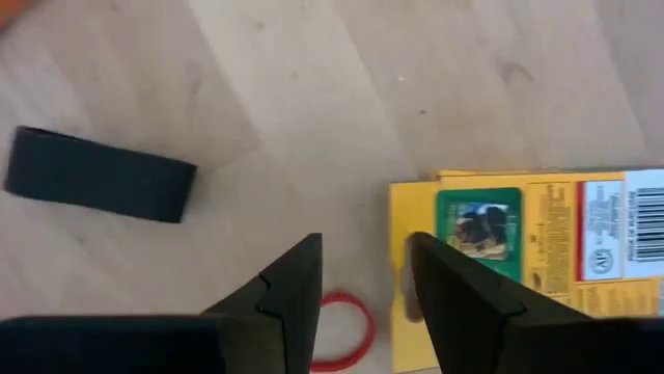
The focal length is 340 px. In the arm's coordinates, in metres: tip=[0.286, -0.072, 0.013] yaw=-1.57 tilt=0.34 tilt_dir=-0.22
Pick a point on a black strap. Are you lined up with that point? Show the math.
Black strap: at (73, 170)
Spot straight below the gripper: (357, 236)
Error right in the image ≈ -0.091 m
Error up in the image ≈ 0.024 m
Image right, in the arm's axes = (cos(yaw), sin(yaw)) = (cos(-1.57), sin(-1.57)) = (0.001, -1.000)
Image up, in the arm's axes = (-sin(yaw), cos(yaw)) = (1.000, 0.001)
Move = error right × image right + error up × image up = -0.091 × (0.001, -1.000) + 0.024 × (1.000, 0.001) = (0.024, 0.091) m
Target = tip + move = (0.286, -0.072) + (0.024, 0.091) = (0.310, 0.019) m
Distance to move = √(0.024² + 0.091²) = 0.094 m
Lined up (within 0.02 m)? 0.094 ≥ 0.02, so no
